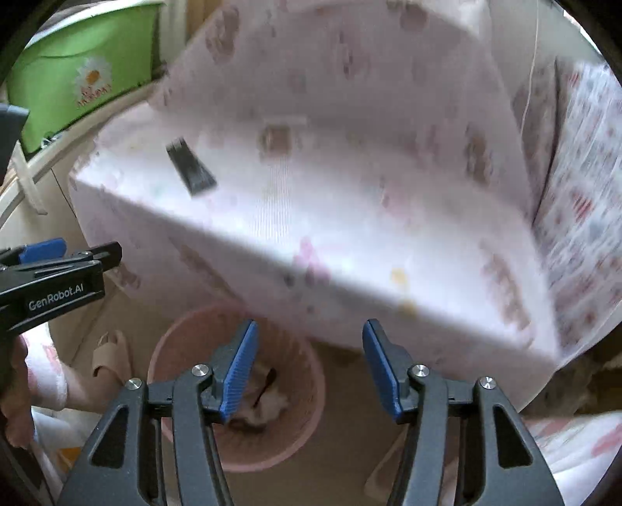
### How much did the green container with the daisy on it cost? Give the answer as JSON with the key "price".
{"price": "can't tell from the photo"}

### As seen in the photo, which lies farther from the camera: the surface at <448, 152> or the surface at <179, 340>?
That would be the surface at <179, 340>.

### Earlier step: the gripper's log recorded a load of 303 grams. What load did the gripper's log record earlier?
The log recorded a load of 303 grams.

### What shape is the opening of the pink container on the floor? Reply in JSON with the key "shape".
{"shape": "round"}

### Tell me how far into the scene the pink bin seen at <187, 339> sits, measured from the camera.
About 323 mm.

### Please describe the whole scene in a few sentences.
A surface draped with a pale, patterned cover fills the middle of the view, with a small dark grey object lying on it. A pink bin sits on the floor below, and a green container with a daisy design is at the upper left. Gripper jaws with blue pads reach in from the bottom, and part of a person's hand and a sandalled foot show at the left.

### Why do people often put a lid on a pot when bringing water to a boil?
A lid keeps heat in, so the water boils sooner.

